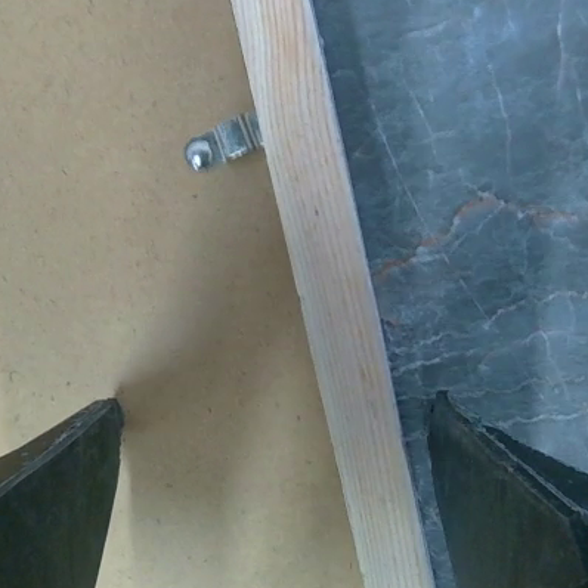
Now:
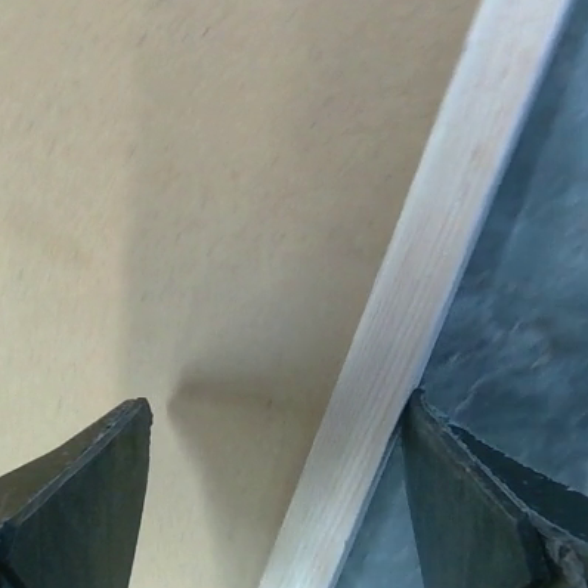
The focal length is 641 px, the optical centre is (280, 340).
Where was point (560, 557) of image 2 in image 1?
on the gripper
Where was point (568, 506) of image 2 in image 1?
on the gripper
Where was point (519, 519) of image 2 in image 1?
on the gripper
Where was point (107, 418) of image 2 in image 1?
on the gripper
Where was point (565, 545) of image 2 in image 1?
on the gripper
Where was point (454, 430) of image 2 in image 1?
on the gripper
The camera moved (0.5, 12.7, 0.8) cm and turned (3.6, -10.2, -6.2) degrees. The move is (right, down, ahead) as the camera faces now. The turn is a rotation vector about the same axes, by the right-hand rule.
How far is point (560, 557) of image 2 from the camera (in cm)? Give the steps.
Match in image 1: it moves with the camera, so can't triangulate
Depth ≈ 6.5 cm
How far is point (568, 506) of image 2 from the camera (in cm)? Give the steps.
Match in image 1: it moves with the camera, so can't triangulate
Depth ≈ 8.3 cm
